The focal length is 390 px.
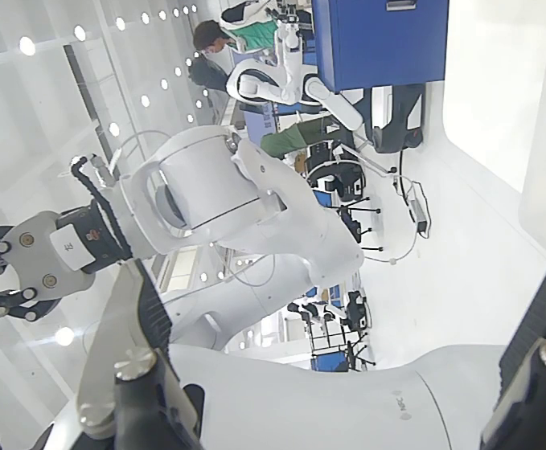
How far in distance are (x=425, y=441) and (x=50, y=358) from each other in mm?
4806

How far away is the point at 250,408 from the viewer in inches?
16.48

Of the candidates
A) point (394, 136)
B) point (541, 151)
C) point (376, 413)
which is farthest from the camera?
point (394, 136)

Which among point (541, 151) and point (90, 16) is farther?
point (90, 16)

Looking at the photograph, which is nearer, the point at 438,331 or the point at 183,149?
the point at 183,149

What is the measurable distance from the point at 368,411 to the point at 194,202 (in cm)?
30.1

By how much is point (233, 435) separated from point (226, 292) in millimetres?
270

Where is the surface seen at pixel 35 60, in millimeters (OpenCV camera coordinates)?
(-2567, -1806, 4499)

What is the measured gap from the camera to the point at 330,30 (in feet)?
4.110

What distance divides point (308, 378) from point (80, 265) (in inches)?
11.35

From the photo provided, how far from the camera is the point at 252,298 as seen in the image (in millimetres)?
626

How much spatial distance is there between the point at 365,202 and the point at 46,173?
11.633ft

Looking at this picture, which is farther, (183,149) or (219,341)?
(219,341)

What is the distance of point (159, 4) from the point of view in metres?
6.295

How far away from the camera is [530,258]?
1.468 metres

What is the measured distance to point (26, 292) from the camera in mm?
353

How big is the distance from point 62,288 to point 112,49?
6.127 meters

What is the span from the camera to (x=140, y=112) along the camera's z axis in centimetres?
613.1

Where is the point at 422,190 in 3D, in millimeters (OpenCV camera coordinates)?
(999, -232, 2424)

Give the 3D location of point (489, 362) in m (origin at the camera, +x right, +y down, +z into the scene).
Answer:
(0.279, 0.176, 0.455)

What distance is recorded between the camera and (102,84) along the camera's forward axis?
216.89 inches

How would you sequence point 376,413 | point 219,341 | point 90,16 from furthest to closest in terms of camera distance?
point 90,16
point 219,341
point 376,413

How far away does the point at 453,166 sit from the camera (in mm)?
1986
